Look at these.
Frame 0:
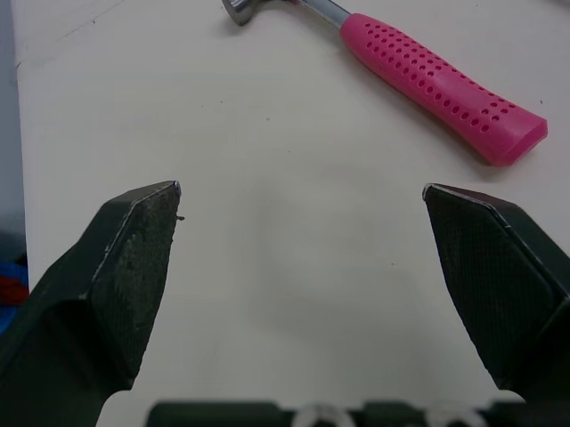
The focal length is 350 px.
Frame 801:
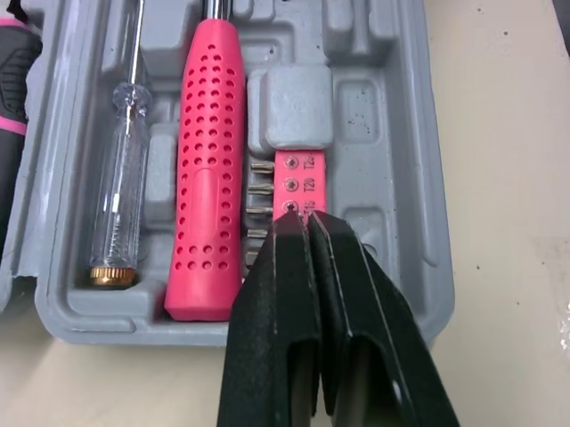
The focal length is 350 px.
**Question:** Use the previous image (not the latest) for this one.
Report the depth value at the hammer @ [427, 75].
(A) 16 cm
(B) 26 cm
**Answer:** A

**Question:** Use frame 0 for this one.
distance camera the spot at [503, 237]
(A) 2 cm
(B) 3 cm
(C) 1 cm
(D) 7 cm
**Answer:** D

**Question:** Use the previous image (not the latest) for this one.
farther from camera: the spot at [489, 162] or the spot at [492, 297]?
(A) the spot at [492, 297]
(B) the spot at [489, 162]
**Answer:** B

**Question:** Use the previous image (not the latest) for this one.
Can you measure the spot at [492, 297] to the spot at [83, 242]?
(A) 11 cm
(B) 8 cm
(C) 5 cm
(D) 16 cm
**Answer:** B

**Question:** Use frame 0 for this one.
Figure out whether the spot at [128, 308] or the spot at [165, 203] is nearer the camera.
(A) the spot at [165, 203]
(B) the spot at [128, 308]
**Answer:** B

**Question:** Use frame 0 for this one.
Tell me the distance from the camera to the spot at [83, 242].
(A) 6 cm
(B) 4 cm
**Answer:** A

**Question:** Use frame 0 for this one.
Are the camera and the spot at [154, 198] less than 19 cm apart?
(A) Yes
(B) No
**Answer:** A

